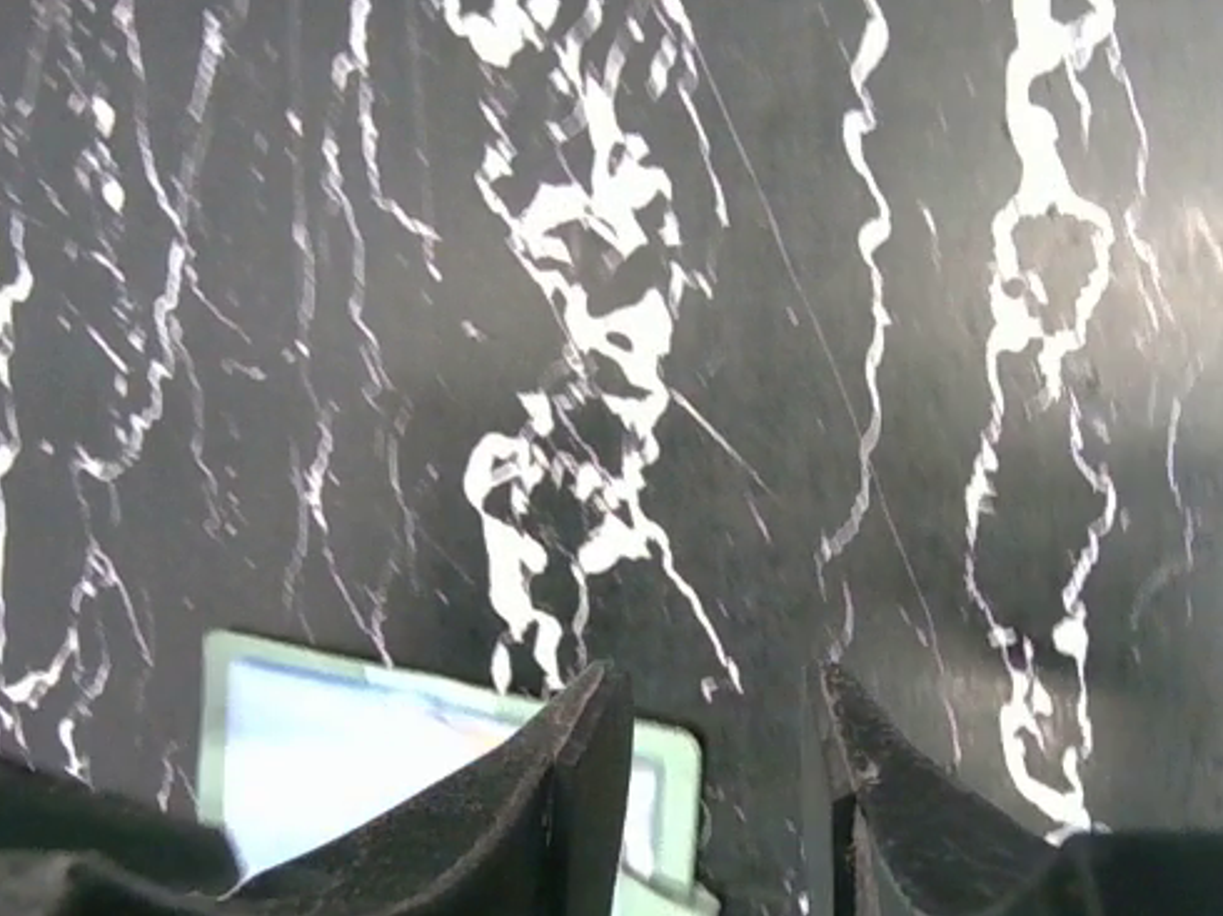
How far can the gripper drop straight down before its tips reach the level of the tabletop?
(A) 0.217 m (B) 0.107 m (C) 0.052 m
B
